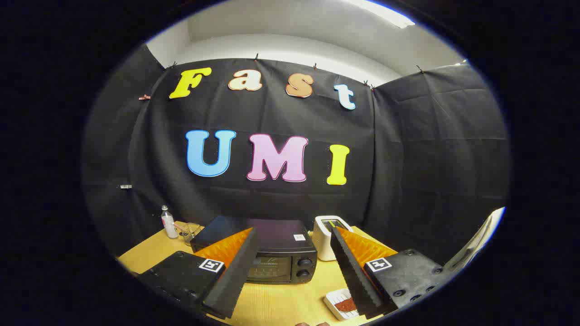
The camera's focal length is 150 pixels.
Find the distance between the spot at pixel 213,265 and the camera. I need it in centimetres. 6.2 centimetres.
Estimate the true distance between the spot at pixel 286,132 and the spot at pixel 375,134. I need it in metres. 0.763 metres.
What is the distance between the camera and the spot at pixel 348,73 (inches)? 42.1 inches.
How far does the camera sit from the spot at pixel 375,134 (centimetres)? 108.8 centimetres.
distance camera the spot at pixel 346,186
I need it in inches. 39.6 inches.
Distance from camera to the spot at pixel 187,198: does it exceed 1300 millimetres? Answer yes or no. No.
